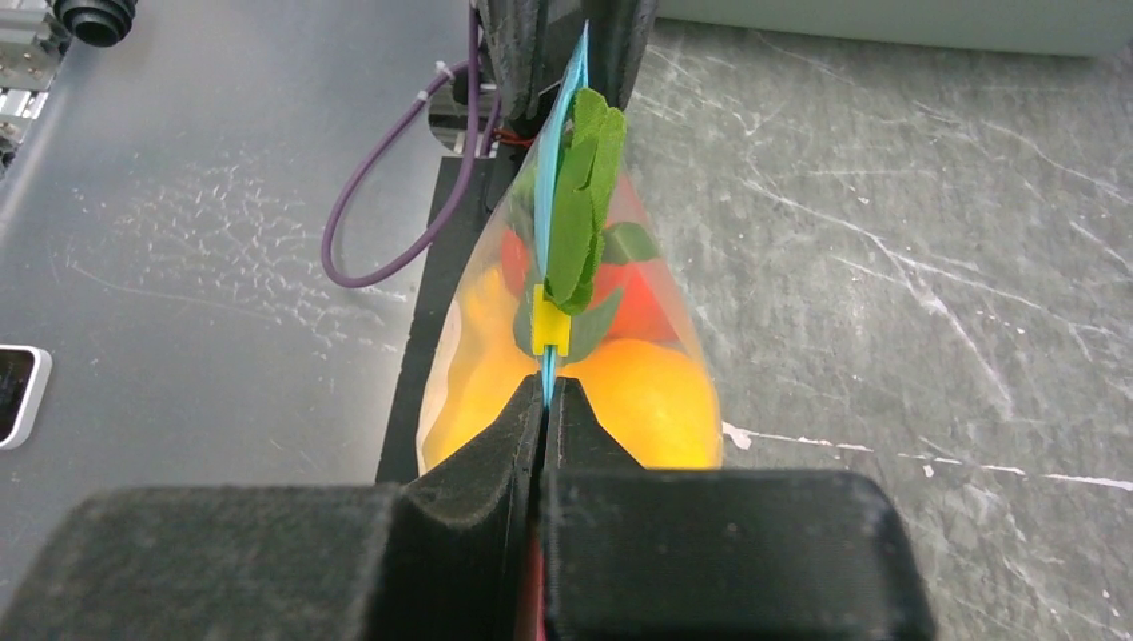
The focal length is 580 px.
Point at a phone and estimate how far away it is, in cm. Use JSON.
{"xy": [26, 361], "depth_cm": 43.0}
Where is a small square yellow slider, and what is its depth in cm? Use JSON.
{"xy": [548, 319], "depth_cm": 13.6}
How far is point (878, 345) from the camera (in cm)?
41.6
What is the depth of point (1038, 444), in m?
0.391
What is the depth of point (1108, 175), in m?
0.448
